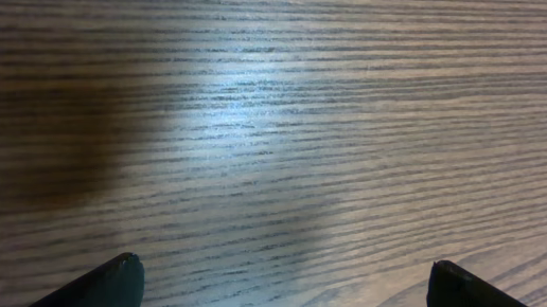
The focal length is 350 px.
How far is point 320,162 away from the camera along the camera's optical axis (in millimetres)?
143

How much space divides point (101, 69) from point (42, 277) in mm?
73

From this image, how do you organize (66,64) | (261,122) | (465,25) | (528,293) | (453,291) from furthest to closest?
(528,293) > (465,25) > (261,122) > (66,64) > (453,291)

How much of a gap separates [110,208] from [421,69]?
13.8 cm

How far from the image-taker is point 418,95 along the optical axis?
15.2 cm

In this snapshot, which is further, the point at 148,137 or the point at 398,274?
the point at 398,274

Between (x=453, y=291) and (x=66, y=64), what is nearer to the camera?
(x=453, y=291)

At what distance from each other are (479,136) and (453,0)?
0.066 metres

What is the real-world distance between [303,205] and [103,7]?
101mm

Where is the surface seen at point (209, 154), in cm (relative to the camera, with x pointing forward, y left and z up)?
(12.9, 2.4, 0.0)

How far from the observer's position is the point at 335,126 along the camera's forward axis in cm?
14.3

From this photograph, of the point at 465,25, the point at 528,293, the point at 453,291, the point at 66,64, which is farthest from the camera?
the point at 528,293

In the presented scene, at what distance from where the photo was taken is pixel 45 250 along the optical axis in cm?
11.8

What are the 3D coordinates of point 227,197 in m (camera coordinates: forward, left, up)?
(0.134, 0.018, -0.017)

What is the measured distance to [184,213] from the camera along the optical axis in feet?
0.426

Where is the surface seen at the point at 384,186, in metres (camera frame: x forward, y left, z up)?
(0.154, -0.050, -0.015)

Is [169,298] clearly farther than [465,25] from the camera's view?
No

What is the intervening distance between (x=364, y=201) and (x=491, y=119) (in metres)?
0.081

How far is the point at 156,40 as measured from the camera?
11.8 cm

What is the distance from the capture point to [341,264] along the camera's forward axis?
15.4cm

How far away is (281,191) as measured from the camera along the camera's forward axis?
0.459ft

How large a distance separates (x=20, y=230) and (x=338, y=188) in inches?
4.55

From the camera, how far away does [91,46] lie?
0.113 metres
